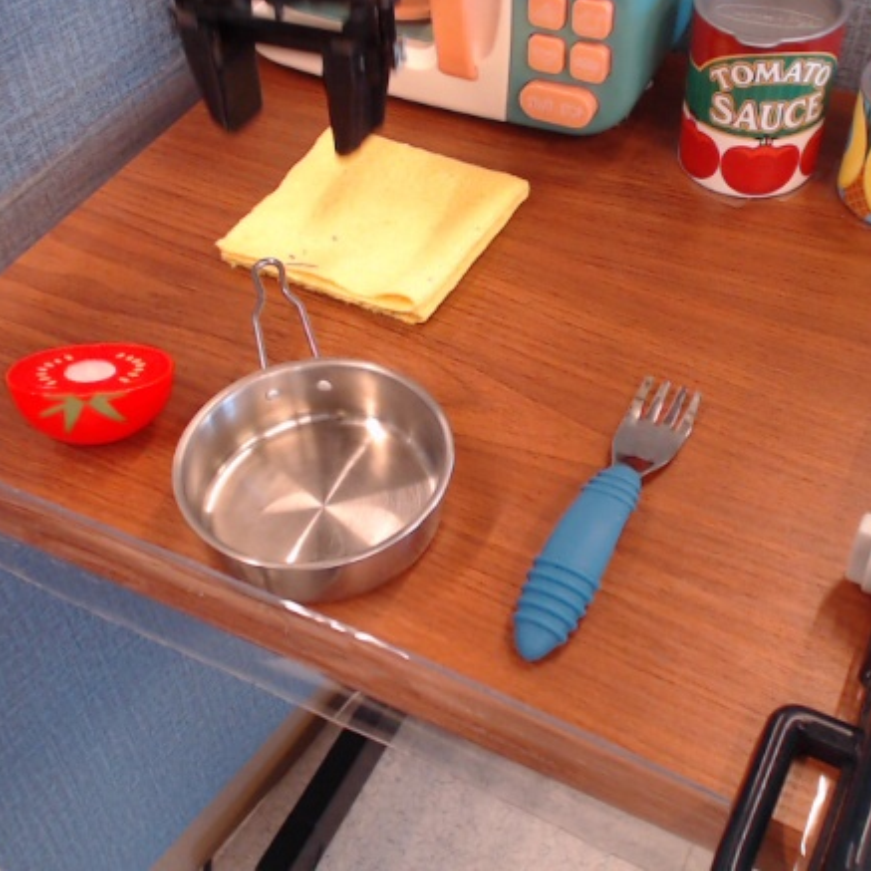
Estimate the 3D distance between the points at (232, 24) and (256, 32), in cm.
1.1
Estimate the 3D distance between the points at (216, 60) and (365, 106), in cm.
6.1
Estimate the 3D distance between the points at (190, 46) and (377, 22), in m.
0.082
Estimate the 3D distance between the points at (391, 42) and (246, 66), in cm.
7.9
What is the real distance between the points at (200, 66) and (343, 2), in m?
0.074
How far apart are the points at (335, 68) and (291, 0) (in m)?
0.029
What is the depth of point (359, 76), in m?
0.455
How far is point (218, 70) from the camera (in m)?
0.482
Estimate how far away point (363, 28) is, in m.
0.449
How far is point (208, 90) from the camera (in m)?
0.489
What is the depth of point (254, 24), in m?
0.469
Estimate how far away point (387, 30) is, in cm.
44.9
